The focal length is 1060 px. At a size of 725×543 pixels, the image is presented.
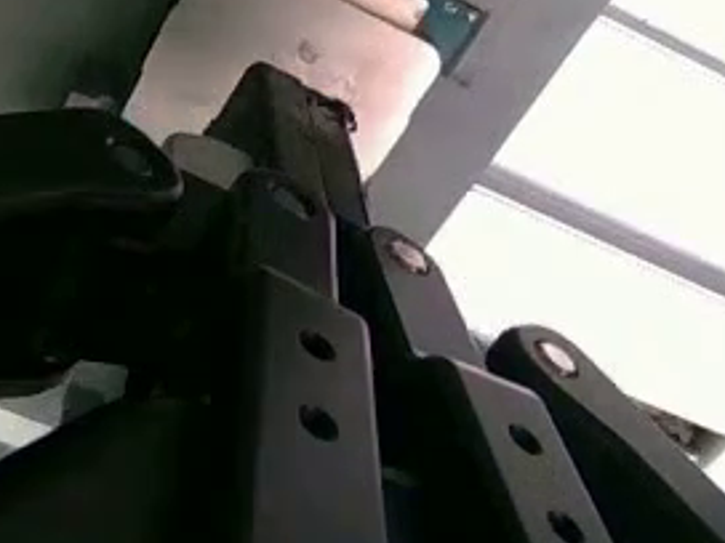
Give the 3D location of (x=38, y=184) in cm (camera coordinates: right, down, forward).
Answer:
(-3.0, -0.8, 9.6)

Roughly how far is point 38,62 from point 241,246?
91mm

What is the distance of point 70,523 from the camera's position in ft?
0.237

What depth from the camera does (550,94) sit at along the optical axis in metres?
0.199

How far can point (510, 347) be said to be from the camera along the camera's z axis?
0.122 metres

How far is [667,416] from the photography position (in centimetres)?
25.6

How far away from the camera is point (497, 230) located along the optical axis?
8.52 inches

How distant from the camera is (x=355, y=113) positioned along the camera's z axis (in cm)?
17.4

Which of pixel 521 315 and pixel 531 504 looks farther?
pixel 521 315

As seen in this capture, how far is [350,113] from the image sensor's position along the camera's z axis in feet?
0.542

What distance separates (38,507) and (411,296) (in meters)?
0.057

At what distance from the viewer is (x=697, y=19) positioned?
0.634 ft

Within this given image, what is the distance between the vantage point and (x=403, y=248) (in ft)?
0.427

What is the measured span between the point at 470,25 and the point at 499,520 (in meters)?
0.103

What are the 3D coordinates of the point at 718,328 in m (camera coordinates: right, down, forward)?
(0.074, 0.011, 0.236)

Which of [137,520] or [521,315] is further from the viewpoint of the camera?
[521,315]

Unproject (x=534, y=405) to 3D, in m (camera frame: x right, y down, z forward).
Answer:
(0.016, 0.013, 0.106)

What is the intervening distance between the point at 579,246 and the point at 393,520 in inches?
5.43
